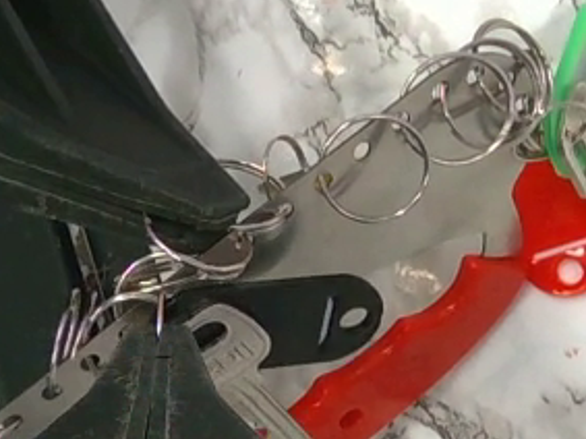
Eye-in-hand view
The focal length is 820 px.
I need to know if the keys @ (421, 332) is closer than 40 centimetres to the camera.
yes
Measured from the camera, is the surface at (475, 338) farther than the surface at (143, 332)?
yes
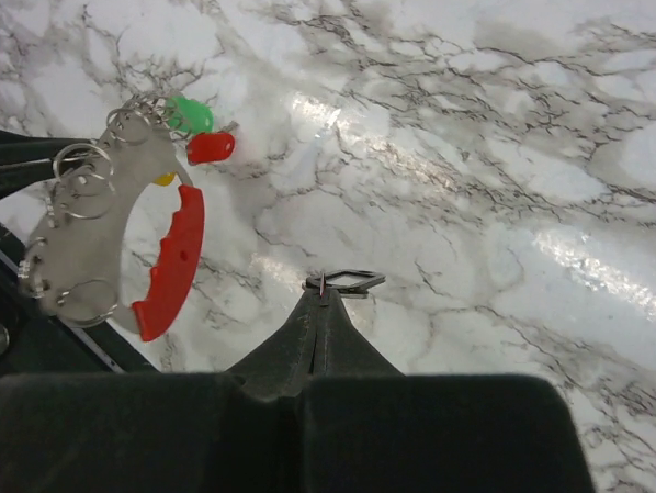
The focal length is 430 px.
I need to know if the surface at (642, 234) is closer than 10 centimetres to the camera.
no
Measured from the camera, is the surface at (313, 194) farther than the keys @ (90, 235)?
yes
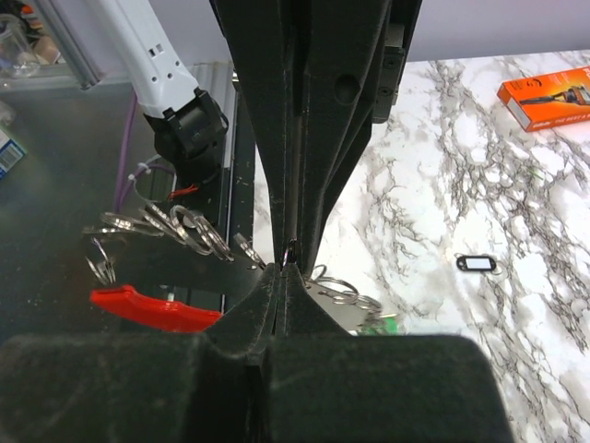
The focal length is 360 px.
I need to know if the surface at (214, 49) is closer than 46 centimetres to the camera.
no
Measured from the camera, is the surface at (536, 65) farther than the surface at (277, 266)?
yes
